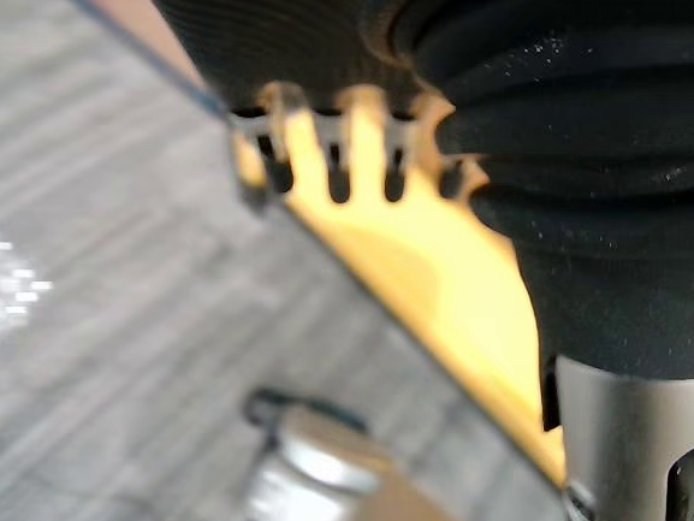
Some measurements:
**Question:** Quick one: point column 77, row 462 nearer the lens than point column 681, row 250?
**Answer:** nope

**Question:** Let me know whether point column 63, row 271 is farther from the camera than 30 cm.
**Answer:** yep

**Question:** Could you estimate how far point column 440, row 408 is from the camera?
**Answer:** 59.4 cm

